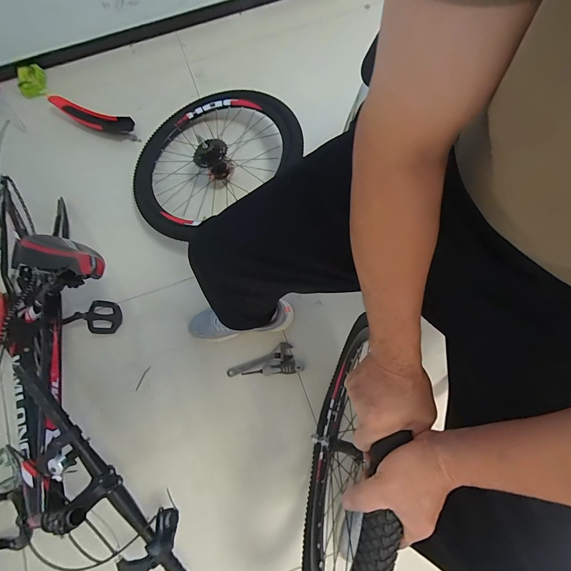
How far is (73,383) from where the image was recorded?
810 millimetres

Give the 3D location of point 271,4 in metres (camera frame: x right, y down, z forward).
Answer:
(-0.049, -0.945, 1.079)

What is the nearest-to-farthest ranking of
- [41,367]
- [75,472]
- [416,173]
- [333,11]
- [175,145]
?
[416,173]
[75,472]
[41,367]
[175,145]
[333,11]

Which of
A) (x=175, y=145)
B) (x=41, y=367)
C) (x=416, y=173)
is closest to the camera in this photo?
(x=416, y=173)

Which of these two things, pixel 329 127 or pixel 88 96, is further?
pixel 329 127

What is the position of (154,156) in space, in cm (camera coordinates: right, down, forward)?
(-40.7, -39.8, 97.8)

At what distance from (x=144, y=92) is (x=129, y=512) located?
1198 millimetres

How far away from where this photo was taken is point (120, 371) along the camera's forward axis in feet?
2.834

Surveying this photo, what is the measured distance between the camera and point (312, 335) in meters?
0.893

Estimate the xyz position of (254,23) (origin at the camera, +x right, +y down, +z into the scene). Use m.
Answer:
(-0.107, -0.888, 1.083)

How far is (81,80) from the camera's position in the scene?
0.996 metres

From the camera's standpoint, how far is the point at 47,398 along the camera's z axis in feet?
1.767

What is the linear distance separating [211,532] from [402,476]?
64.7cm

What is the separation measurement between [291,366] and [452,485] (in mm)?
537

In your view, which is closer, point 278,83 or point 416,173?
point 416,173

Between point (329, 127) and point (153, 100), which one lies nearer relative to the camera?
point (153, 100)

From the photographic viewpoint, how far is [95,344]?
2.818 feet

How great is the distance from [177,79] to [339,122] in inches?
25.61

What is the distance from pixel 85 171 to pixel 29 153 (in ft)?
0.454

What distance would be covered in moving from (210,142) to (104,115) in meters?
0.429

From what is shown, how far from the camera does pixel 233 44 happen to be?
1.086 meters

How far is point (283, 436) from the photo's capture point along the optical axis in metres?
0.832

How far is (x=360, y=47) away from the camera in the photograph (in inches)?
50.13
